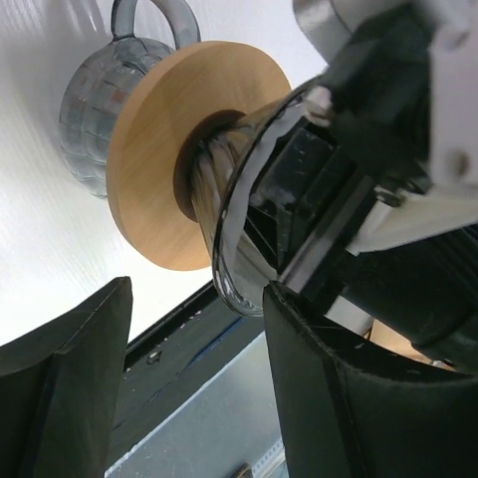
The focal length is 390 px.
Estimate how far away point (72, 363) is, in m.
0.082
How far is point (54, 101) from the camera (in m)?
0.239
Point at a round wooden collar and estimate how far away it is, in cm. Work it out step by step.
Location: (206, 79)
Opposite edges: (136, 249), (232, 43)
Size in pixels = sqrt((232 - 136)^2 + (249 - 43)^2) = 227 px
Actual size ≈ 10.5 cm
Distance = focal length * actual size / size in pixels = 390 * 10.5 / 227 = 18.0 cm
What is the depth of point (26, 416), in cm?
6.1
